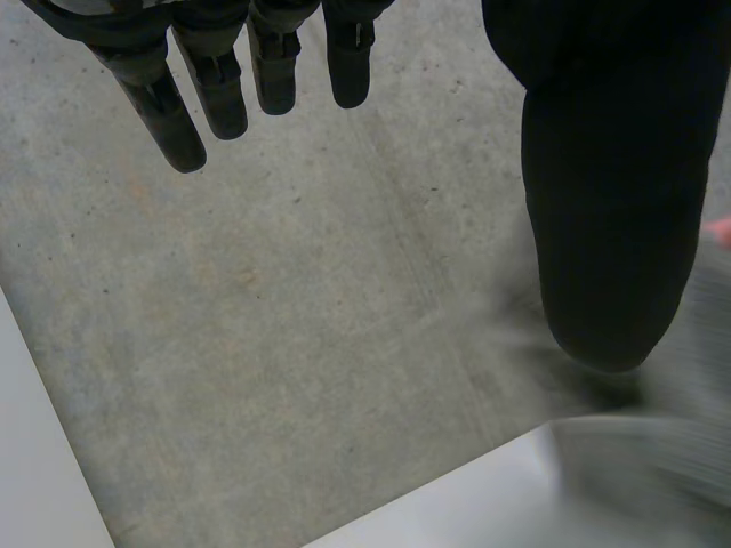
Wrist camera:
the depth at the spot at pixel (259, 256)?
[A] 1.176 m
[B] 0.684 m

B

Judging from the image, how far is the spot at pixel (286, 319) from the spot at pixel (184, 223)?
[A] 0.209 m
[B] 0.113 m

A

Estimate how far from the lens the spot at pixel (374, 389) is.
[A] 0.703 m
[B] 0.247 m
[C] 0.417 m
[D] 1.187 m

A

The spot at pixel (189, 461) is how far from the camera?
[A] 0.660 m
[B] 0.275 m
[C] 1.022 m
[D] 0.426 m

A

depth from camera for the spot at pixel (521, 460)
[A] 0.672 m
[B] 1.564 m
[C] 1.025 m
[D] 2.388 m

A

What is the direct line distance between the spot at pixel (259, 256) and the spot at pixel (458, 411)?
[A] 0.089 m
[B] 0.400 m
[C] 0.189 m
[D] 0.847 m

B

